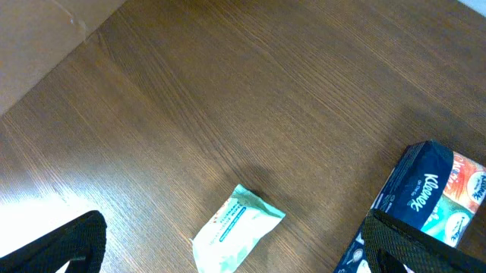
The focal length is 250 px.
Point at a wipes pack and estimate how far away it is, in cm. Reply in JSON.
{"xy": [245, 218], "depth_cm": 28.8}
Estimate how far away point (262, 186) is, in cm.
33.8
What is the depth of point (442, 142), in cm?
32.4
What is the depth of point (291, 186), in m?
0.334
